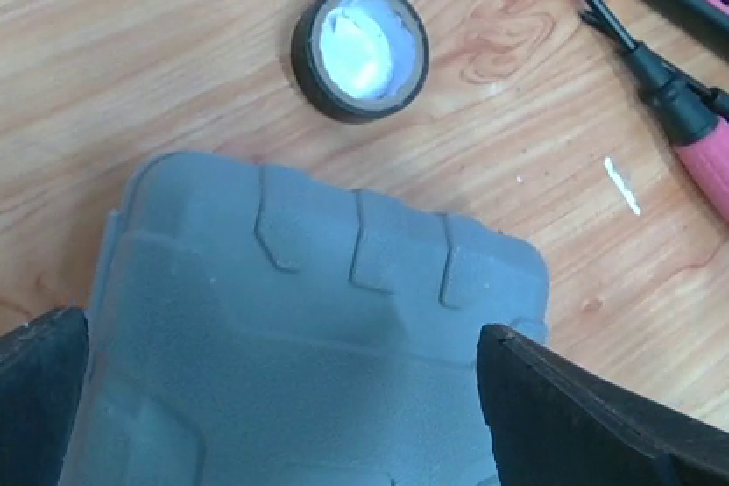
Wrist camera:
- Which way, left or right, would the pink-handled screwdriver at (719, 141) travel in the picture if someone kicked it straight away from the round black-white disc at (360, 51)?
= right
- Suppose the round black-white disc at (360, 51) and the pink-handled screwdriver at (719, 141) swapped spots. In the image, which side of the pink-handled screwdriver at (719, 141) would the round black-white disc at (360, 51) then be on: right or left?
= right
